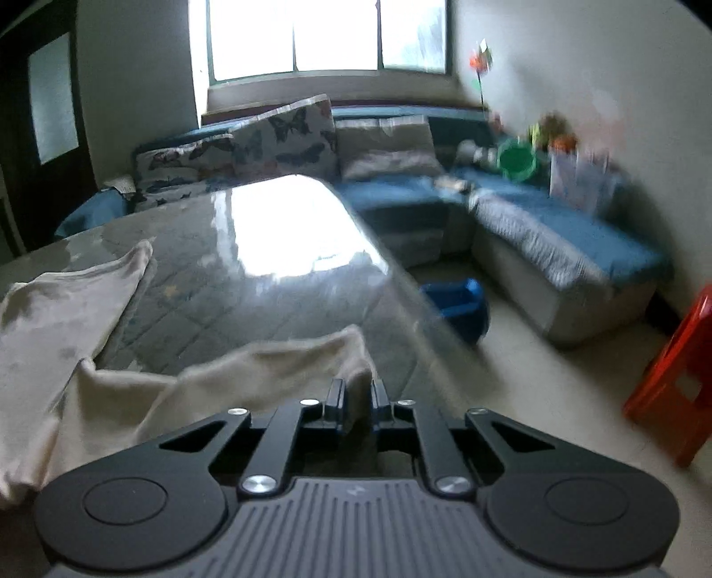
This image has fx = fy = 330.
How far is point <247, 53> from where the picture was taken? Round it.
about 1.9 m
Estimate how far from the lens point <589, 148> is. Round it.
about 1.4 m
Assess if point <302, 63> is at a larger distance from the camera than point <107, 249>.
yes
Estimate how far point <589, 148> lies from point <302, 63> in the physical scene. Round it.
about 2.2 m
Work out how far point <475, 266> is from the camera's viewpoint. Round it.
about 1.6 m
